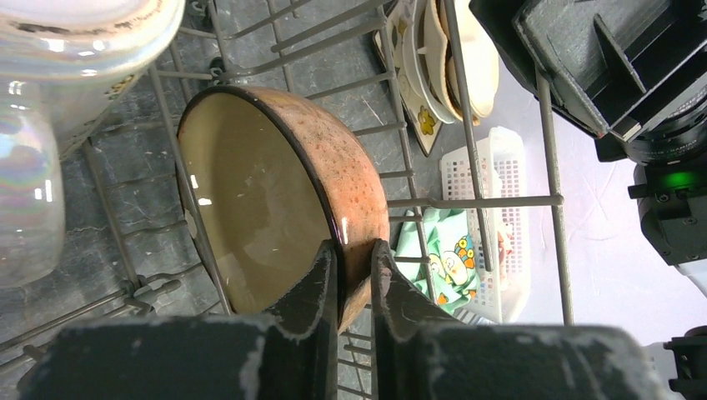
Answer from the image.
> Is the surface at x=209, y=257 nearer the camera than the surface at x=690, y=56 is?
no
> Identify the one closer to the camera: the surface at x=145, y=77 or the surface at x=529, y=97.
surface at x=145, y=77
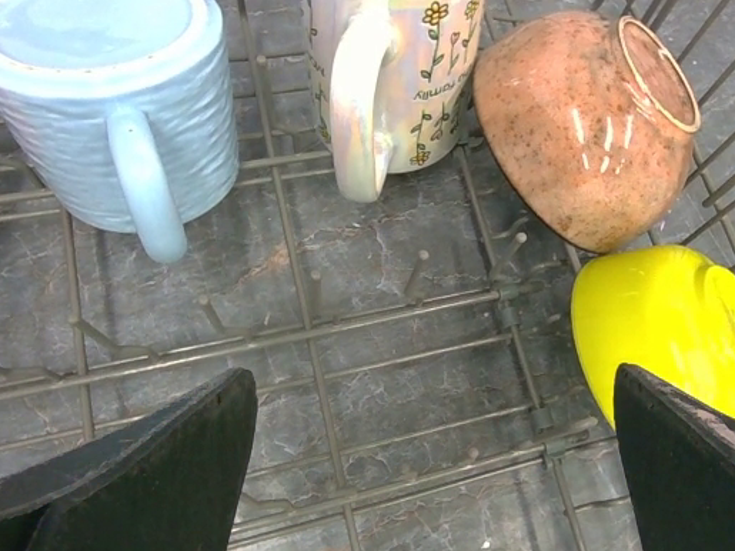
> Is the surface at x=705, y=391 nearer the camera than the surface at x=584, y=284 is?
yes
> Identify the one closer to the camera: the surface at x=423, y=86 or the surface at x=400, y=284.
surface at x=423, y=86
